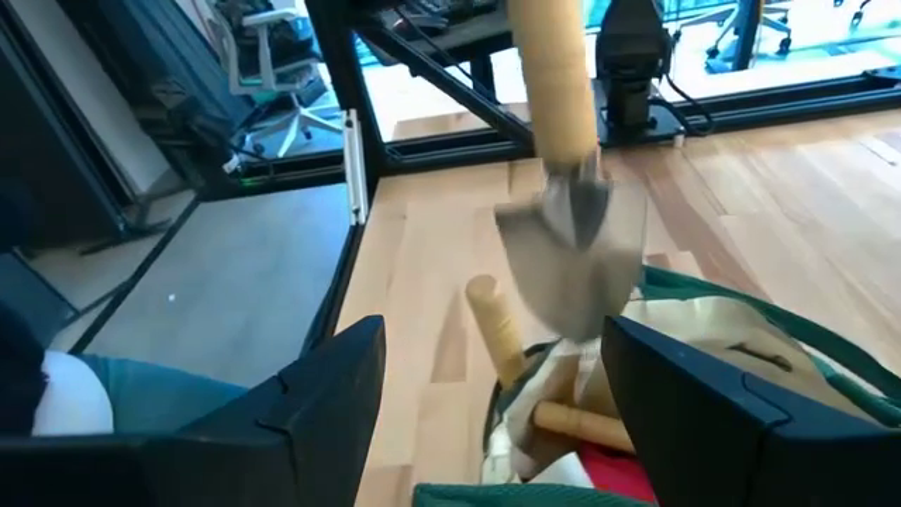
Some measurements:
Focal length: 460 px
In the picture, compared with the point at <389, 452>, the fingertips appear higher.
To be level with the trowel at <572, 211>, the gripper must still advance 3 centimeters.
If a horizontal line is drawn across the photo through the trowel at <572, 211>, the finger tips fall below it.
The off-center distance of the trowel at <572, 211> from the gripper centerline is 2 centimeters to the right.
